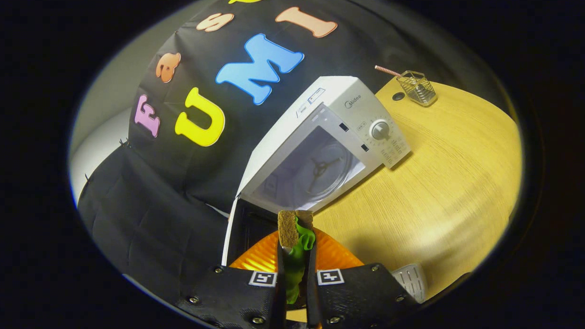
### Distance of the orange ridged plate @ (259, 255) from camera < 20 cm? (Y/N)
Y

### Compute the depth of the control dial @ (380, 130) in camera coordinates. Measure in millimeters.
245 mm

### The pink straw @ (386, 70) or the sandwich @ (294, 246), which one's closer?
the sandwich

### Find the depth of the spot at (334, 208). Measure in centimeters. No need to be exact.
41 cm

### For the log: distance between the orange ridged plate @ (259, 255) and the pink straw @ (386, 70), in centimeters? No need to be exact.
57 cm

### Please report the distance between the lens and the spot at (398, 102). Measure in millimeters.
413 mm

